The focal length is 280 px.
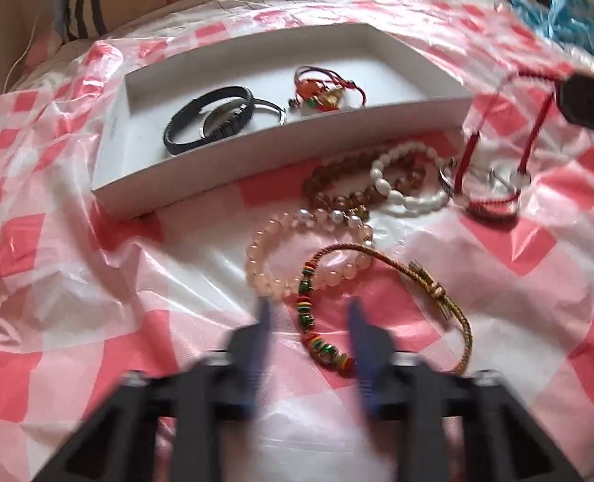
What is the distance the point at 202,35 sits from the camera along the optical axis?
39.3 cm

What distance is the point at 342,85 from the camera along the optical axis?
8.12 inches

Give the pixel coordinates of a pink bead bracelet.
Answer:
(263,253)

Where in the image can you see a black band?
(204,120)

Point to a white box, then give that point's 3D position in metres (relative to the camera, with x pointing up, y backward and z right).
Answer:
(263, 157), at (0.051, -0.167, -0.021)

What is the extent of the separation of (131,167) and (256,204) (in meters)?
0.118

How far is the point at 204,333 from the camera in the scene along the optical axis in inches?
4.11

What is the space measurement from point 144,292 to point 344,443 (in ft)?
0.354

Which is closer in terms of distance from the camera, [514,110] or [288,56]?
[514,110]

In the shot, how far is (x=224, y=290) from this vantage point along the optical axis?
134 millimetres

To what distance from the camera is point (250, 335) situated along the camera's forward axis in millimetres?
96

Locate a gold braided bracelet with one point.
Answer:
(400,264)

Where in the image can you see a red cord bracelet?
[533,139]

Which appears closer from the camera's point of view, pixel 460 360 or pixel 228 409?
pixel 228 409

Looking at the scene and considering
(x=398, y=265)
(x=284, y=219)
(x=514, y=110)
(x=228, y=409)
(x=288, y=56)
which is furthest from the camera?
(x=288, y=56)

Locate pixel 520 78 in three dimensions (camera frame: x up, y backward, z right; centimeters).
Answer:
(21.0, -23.1, 28.7)

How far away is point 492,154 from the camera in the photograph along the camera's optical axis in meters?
0.187

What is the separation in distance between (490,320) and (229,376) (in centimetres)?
11.7

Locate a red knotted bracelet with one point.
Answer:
(323, 93)

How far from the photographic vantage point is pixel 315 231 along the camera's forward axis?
0.497 feet

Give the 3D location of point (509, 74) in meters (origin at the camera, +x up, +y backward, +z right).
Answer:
(0.210, -0.231, 0.266)

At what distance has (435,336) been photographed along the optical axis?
11.0 cm

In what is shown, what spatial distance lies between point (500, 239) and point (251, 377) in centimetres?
15.4
